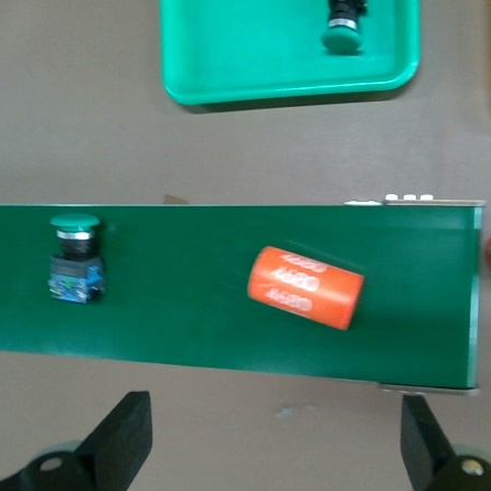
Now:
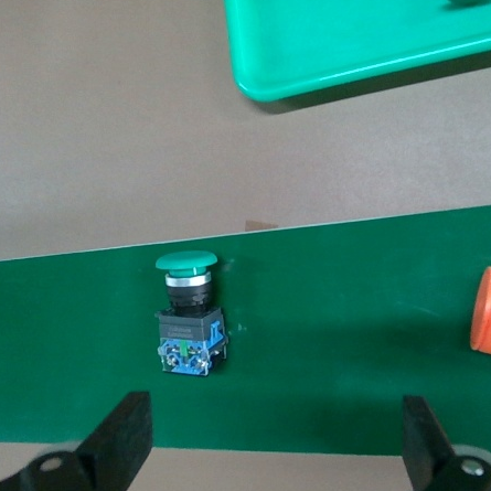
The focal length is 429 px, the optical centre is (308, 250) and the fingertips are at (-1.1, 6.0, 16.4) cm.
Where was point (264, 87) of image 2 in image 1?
[185, 93]
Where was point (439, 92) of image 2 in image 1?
[316, 115]
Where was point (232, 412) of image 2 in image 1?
[108, 331]
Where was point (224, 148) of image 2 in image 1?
[152, 134]
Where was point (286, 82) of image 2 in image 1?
[202, 91]
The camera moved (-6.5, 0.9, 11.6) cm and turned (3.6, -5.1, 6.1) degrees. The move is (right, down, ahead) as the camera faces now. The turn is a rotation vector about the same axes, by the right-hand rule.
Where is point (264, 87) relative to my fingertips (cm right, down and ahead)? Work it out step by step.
Same point in image 1: (185, 93)
Lens distortion: small
With the camera's turn undone = (185, 93) rotated by (-3.6, 5.1, -6.1) degrees = (214, 137)
Parallax in x = 214 - 264 = -50 px
Pixels from centre = 214 - 308 = -94 px
Depth = (focal length · move right - pixels from centre · move ahead) / parallax = (429 · (-6.5) - (-94) · 11.6) / (-50) = (-2788.5 - (-1090.4)) / (-50) = -1698.1 / (-50) = 34.0 cm
Right of the camera = (x - centre x) · depth / focal length = (264 - 308) · 34.0 / 429 = -3.5 cm
Down from the camera = (y - centre y) · depth / focal length = (87 - 250) · 34.0 / 429 = -12.9 cm
Offset = (right, down, depth) - fingertips = (-3.5, -12.9, 34.0) - (-1.1, 6.0, 16.4) = (-2.4, -18.9, 17.6) cm
Would closing now pinch that exact spot? no
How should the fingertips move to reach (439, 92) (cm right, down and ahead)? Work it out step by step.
Same point in image 1: (316, 115)
Lens distortion: small
With the camera's turn undone = (316, 115) rotated by (-3.6, 5.1, -6.1) degrees = (341, 141)
Parallax in x = 341 - 439 = -98 px
Pixels from centre = 341 - 308 = 33 px
Depth = (focal length · move right - pixels from centre · move ahead) / parallax = (429 · (-6.5) - 33 · 11.6) / (-98) = (-2788.5 - 382.8) / (-98) = -3171.3 / (-98) = 32.4 cm
Right of the camera ≈ 10.0 cm
Down from the camera ≈ -12.0 cm
Offset = (right, down, depth) - fingertips = (10.0, -12.0, 32.4) - (-1.1, 6.0, 16.4) = (11.1, -18.0, 16.0) cm
Would closing now pinch that exact spot? no
